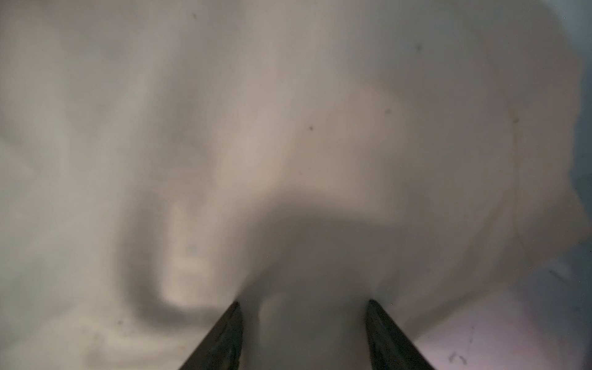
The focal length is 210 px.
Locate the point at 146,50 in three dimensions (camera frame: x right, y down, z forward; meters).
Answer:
(-0.059, -0.051, 0.080)

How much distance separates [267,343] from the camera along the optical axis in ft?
0.302

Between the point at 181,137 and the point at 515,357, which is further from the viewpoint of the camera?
the point at 515,357

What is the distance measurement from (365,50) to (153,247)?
4.57 inches

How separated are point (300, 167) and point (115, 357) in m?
0.107

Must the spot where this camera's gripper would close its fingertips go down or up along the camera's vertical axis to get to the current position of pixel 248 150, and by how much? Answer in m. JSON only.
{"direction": "up", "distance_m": 0.066}

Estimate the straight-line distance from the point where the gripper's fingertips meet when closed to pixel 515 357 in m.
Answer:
0.112

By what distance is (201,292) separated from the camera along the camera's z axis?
0.090m

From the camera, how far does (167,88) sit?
0.080m

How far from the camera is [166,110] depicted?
0.081 m

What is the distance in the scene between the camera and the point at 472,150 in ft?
0.312

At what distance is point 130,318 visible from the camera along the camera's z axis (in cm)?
8.6

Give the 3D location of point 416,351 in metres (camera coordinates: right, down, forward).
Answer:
(0.036, 0.046, 0.064)

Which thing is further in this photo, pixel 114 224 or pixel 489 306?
pixel 489 306

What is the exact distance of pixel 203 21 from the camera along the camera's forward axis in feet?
0.266

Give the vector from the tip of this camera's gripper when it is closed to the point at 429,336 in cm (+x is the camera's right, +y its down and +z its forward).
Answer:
(6.4, 1.6, 0.7)

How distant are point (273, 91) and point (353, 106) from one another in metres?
0.034

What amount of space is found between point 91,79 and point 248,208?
2.95 inches

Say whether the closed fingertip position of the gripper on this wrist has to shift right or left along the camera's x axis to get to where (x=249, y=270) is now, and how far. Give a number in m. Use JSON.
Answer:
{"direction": "left", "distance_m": 0.021}

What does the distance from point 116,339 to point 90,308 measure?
1.6cm

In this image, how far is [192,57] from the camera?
0.266 feet

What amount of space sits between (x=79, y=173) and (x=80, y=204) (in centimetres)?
1.2

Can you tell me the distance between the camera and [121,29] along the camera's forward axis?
3.11 inches

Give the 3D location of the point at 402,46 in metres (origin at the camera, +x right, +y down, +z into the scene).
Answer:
(0.044, -0.058, 0.088)
